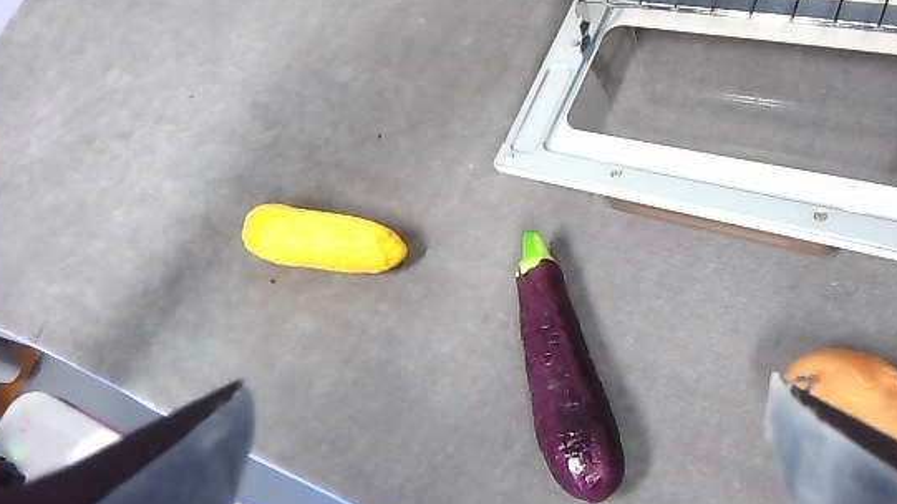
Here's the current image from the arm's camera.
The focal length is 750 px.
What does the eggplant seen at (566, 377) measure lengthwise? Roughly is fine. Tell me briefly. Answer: Best guess, 16 cm.
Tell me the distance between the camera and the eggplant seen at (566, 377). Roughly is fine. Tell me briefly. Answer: Somewhere near 43 cm.
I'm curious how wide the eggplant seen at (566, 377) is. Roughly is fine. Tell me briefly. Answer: 4 cm wide.
